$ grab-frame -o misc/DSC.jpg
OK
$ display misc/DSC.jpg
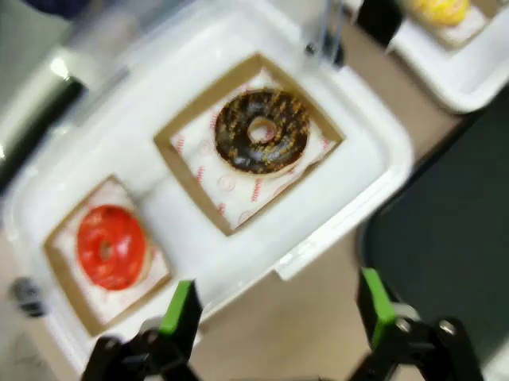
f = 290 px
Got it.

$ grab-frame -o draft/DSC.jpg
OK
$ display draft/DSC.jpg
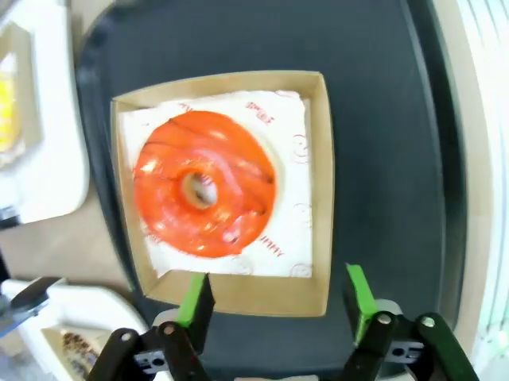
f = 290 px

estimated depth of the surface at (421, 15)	5.4in.
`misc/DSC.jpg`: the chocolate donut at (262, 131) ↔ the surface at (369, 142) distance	4.3in.
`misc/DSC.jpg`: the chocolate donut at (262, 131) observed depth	10.5in.
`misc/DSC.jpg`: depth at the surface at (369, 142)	10.8in.
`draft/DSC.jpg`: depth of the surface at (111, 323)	10.2in.
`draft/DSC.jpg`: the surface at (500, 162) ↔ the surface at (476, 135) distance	1.2in.
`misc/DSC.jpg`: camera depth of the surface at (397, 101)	11.2in.
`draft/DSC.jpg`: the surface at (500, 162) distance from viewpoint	5.8in.
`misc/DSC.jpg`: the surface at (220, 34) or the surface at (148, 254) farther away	The surface at (220, 34).
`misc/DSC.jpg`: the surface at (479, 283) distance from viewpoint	9.6in.
